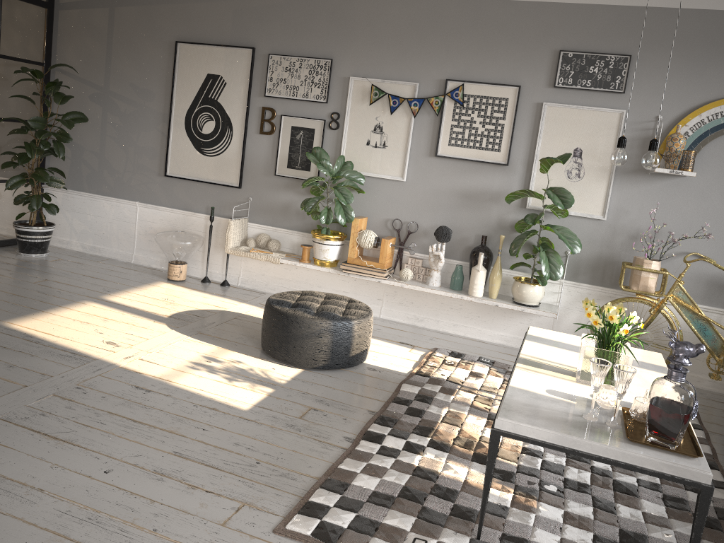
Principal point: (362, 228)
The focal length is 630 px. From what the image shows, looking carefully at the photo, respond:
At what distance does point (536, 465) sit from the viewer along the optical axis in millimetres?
2981

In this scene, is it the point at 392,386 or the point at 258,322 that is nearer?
the point at 392,386

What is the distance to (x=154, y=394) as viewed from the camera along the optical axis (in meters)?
3.27

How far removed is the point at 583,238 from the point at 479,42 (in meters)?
1.69

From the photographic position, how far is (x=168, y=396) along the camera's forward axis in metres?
3.26

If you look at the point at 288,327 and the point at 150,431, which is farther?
the point at 288,327

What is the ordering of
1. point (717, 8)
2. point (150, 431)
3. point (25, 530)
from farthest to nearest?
point (717, 8) > point (150, 431) > point (25, 530)

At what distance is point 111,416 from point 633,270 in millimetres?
3455

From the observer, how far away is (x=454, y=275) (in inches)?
191

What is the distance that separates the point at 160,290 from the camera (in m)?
5.23

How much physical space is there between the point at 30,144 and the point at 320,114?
2.61 m

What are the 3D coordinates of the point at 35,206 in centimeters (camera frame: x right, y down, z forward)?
(-293, -20, 562)

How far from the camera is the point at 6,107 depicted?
584 cm

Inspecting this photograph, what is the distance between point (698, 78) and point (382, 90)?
229 cm

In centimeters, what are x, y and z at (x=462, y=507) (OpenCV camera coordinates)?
(41, 113, 254)

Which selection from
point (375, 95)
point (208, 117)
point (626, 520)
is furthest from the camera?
point (208, 117)

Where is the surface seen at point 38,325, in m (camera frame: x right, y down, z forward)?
(-2.09, 0.63, 4.05)

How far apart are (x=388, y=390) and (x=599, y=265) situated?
199 cm

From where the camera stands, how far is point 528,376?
9.04ft

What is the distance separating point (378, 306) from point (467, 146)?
4.98ft

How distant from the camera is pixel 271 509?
240cm

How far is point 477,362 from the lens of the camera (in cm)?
435
